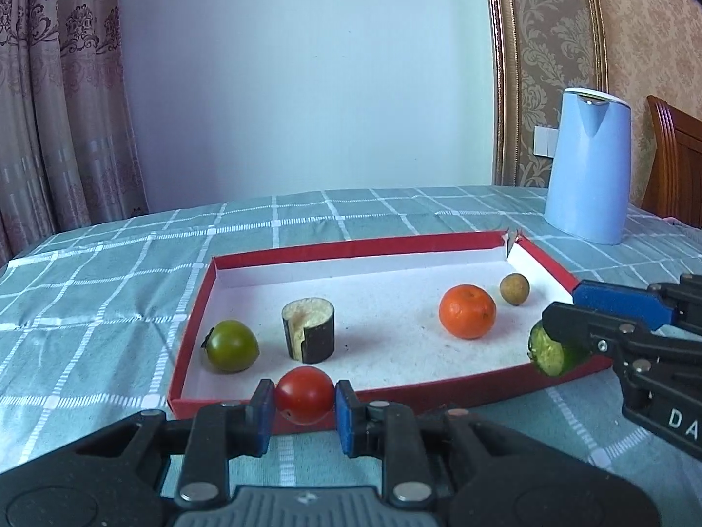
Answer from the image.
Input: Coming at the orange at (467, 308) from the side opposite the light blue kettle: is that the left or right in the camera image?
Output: left
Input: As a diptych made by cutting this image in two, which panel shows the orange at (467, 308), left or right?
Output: right
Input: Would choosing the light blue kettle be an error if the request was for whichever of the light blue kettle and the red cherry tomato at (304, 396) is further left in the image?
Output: yes
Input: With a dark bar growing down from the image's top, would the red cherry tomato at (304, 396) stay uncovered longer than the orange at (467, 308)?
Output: yes
